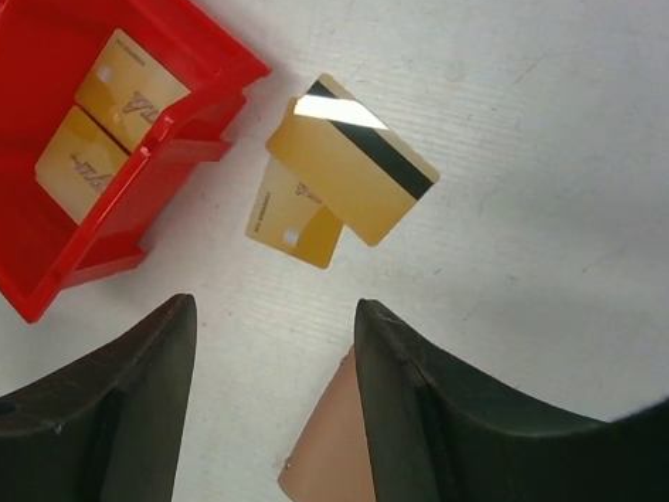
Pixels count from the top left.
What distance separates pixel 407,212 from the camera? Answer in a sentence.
The depth of pixel 407,212 is 0.304m.

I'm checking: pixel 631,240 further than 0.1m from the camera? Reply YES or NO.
YES.

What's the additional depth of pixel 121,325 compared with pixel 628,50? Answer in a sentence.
The range offset of pixel 121,325 beyond pixel 628,50 is 0.092m.

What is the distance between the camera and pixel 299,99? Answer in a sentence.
Seen from the camera, pixel 299,99 lies at a depth of 0.310m.

